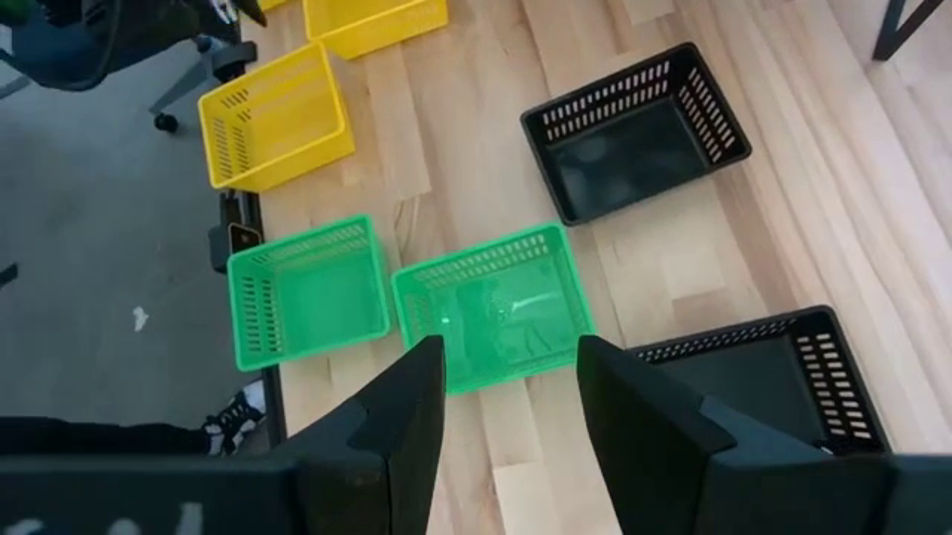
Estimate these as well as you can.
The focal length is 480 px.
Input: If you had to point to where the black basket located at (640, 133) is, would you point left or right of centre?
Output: right
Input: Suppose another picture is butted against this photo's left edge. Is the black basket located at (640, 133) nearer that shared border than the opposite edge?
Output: no
